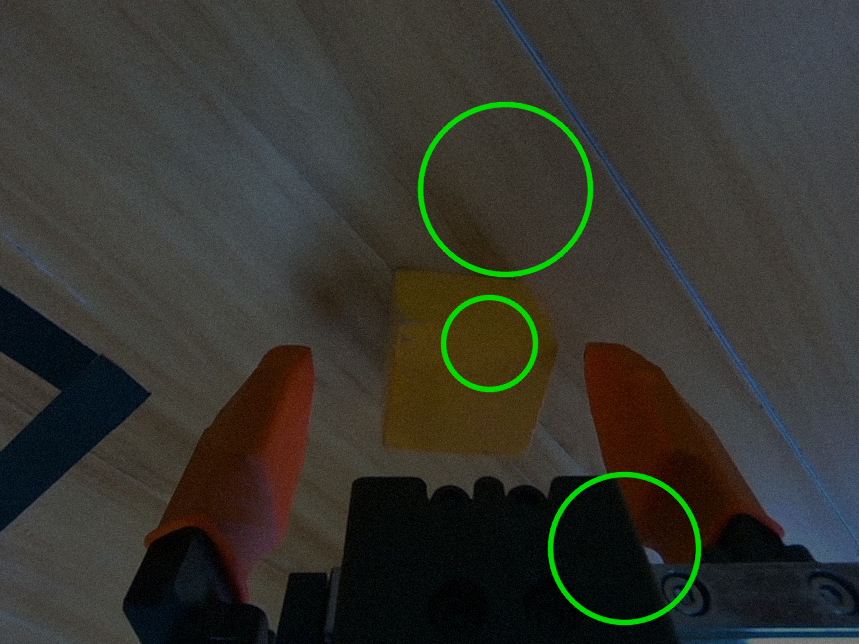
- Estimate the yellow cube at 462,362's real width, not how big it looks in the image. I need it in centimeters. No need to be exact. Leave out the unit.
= 4
